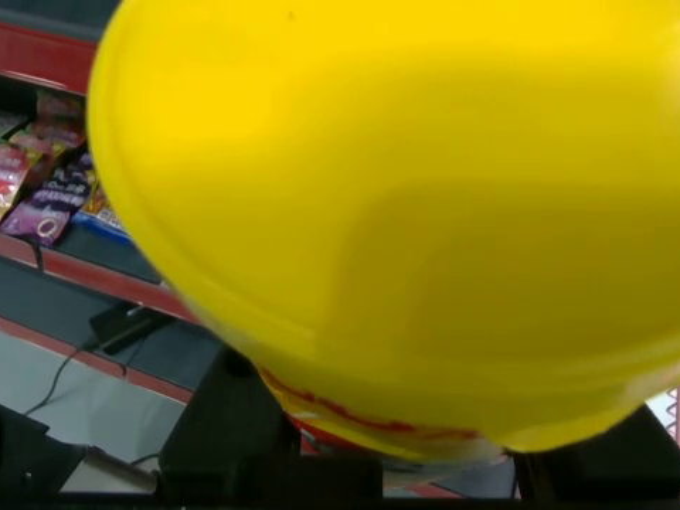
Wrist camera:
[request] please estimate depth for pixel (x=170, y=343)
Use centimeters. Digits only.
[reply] 109.9
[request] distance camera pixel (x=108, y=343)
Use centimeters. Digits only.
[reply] 108.5
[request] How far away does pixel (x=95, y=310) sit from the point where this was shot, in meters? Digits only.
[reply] 1.181
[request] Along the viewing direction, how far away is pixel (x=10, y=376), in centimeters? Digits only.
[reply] 121.1
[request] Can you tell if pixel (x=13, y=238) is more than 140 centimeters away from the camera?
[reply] nope
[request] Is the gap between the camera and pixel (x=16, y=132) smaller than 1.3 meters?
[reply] yep
